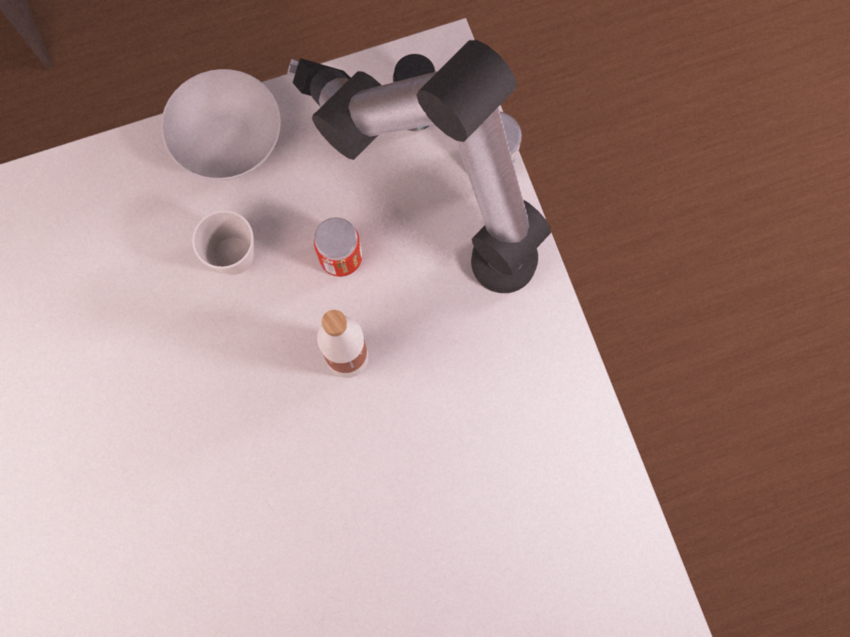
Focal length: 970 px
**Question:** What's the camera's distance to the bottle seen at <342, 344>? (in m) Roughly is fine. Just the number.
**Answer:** 1.2

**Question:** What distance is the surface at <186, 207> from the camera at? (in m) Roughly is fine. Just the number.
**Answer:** 1.5

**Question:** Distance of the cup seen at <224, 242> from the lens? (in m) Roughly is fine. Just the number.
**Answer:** 1.4

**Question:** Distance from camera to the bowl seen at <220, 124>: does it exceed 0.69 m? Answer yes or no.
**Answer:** Yes.

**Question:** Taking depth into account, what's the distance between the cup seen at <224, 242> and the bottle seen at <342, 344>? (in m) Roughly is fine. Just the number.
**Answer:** 0.3

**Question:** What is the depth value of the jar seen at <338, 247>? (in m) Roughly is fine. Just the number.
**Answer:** 1.4

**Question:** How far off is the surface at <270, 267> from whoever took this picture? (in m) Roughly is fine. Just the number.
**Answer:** 1.4

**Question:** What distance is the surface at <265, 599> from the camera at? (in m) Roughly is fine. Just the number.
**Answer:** 1.3

